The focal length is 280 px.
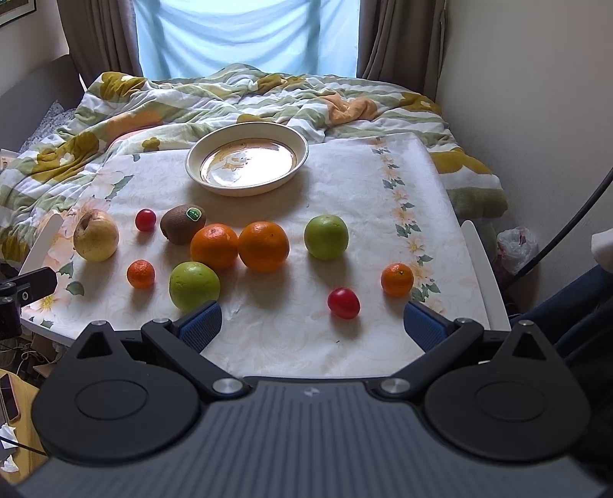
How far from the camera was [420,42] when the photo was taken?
1140 mm

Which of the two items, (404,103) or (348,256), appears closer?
(348,256)

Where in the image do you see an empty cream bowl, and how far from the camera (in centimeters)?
(247, 163), 44.9 centimeters

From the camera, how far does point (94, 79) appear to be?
1129 mm

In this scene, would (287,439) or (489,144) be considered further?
(489,144)

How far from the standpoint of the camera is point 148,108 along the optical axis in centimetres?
85.8

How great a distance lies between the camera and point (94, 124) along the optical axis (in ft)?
2.90

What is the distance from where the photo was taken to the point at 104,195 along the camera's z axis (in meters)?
0.41

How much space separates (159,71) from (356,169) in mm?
1608

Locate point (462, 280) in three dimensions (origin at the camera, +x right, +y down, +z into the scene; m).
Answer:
(0.184, 0.054, 0.307)

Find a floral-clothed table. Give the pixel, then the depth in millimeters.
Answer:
(345, 184), 429 millimeters

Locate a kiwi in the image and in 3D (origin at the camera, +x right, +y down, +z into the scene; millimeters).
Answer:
[183,223], at (-153, -15, 322)

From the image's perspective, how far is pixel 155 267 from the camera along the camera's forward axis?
318 mm

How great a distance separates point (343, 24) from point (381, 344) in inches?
63.11

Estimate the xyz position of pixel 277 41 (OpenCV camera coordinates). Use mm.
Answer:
(-181, -1071, 1311)

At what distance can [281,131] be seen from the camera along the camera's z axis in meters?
0.48

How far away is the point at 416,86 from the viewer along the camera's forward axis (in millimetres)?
1333

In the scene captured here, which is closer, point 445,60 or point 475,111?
point 475,111

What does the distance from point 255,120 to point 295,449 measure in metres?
0.90

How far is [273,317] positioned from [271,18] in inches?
61.60

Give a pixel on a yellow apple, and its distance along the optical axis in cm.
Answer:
[96,235], 28.5 cm
